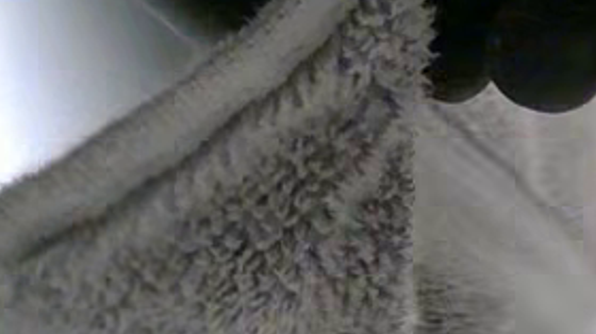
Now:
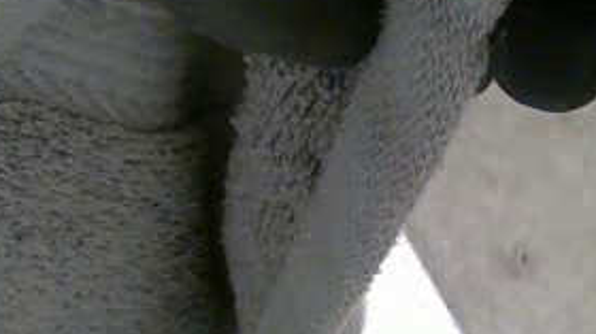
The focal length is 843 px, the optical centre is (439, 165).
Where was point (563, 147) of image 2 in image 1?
out of view
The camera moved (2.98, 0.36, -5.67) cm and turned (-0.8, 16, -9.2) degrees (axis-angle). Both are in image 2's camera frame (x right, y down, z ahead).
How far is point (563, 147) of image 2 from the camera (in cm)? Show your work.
Match in image 1: out of view, so can't triangulate
Depth ≈ 65.5 cm
